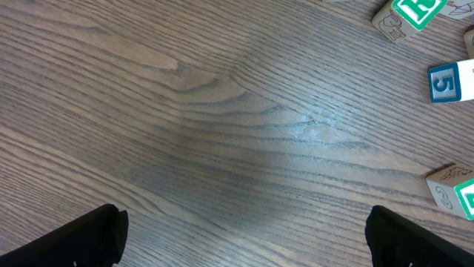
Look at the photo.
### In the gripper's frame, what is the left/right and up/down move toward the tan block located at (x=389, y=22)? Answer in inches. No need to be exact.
right: 5 in, up: 3 in

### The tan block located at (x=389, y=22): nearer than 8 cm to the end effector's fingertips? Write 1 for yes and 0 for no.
0

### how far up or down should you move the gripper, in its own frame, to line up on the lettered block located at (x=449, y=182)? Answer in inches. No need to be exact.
down: 2 in

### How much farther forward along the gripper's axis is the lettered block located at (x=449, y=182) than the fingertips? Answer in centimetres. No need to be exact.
8 cm

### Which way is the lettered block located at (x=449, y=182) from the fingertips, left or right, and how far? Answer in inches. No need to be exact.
right: 7 in

